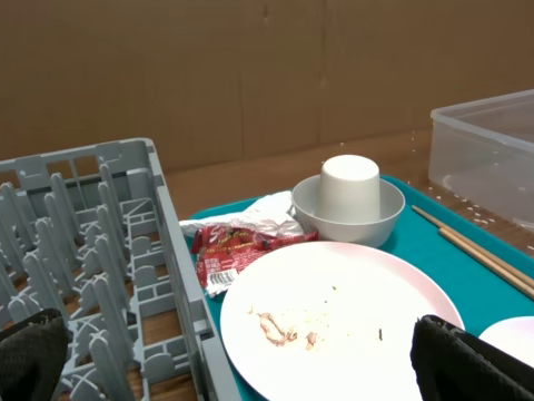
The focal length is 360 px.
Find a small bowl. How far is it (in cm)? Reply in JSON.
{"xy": [367, 234], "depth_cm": 35.4}
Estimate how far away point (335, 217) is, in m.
0.371
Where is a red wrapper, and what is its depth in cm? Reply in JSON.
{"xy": [226, 246], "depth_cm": 35.7}
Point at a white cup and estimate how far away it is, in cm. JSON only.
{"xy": [347, 196], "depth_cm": 36.1}
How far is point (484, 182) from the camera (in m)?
0.432
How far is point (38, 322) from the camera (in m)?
0.083
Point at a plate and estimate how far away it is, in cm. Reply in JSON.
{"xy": [335, 289], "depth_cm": 32.6}
